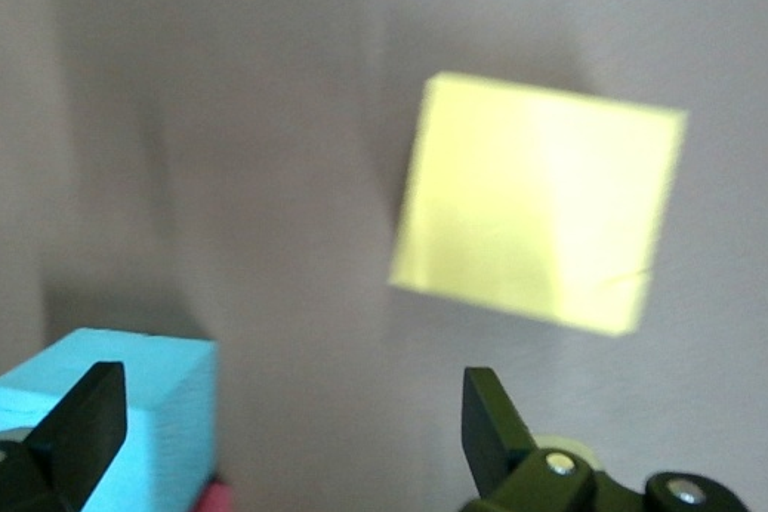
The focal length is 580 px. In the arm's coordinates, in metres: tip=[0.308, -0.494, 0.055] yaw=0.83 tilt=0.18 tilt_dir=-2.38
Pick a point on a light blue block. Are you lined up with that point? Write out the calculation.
Light blue block: at (160, 469)
Where the gripper would land: (334, 324)
Offset right in the picture ~ -0.050 m
Offset up in the picture ~ -0.036 m
Picture right, in the arm's axes = (cos(yaw), sin(yaw)) = (cos(0.83), sin(0.83)) = (0.675, 0.738)
Picture up, in the arm's axes = (-sin(yaw), cos(yaw)) = (-0.738, 0.675)
Move = offset right * picture right + offset up * picture up = -0.050 * (0.675, 0.738) + (-0.036) * (-0.738, 0.675) = (-0.007, -0.061) m
Target = tip + move = (0.308, -0.494) + (-0.007, -0.061) = (0.301, -0.555) m
Length of the move = sqrt((-0.007)**2 + (-0.061)**2) = 0.061 m
Lined up (within 0.02 m)? 0.061 >= 0.02, so no
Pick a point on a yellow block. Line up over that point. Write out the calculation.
Yellow block: at (539, 187)
Where the gripper would land: (334, 324)
Offset right in the picture ~ 0.067 m
Offset up in the picture ~ 0.060 m
Picture right, in the arm's axes = (cos(yaw), sin(yaw)) = (cos(0.83), sin(0.83)) = (0.675, 0.738)
Picture up, in the arm's axes = (-sin(yaw), cos(yaw)) = (-0.738, 0.675)
Move = offset right * picture right + offset up * picture up = 0.067 * (0.675, 0.738) + 0.060 * (-0.738, 0.675) = (0.001, 0.090) m
Target = tip + move = (0.308, -0.494) + (0.001, 0.090) = (0.309, -0.404) m
Length of the move = sqrt(0.001**2 + 0.090**2) = 0.090 m
Lined up already (within 0.02 m)? 0.090 >= 0.02, so no
